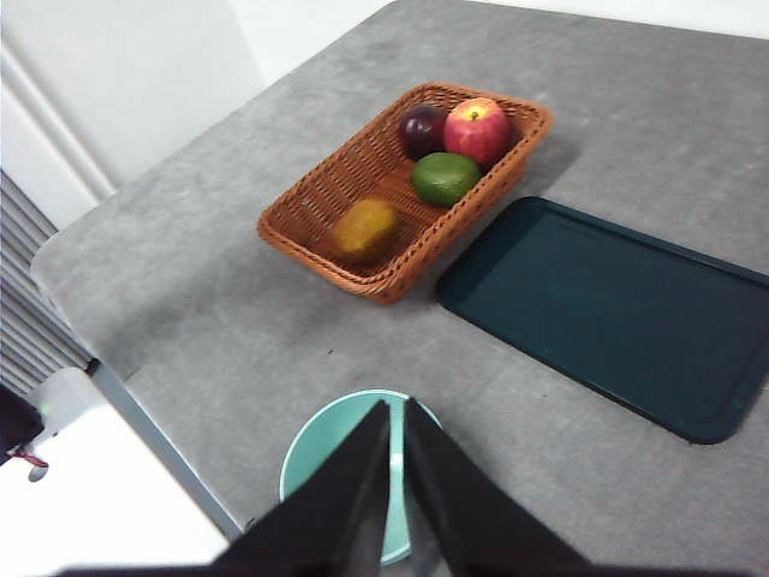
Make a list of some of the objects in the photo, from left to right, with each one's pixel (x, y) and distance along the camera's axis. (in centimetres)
mint green bowl: [328, 427], 40.5 cm
yellow fruit: [369, 228], 52.2 cm
brown wicker basket: [373, 161], 62.3 cm
dark purple fruit: [421, 128], 59.1 cm
green avocado: [437, 178], 54.3 cm
red apple: [478, 129], 55.0 cm
dark green tray: [675, 335], 43.0 cm

